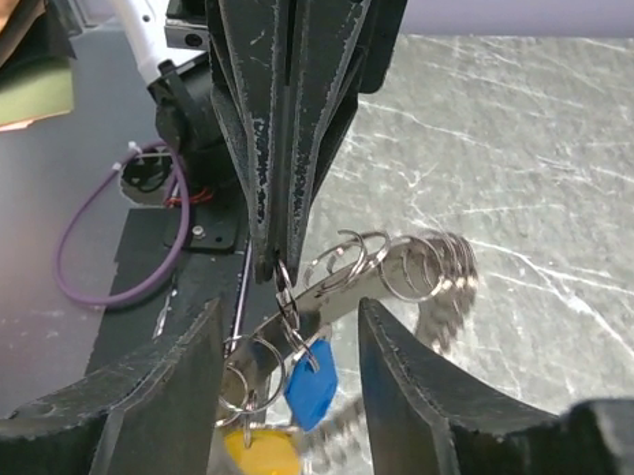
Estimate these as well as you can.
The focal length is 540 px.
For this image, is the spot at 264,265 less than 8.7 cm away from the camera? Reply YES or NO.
NO

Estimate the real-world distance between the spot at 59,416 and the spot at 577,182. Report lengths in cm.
57.2 cm

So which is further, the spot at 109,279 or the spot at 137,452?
the spot at 109,279

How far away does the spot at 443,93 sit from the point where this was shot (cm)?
63.6 cm

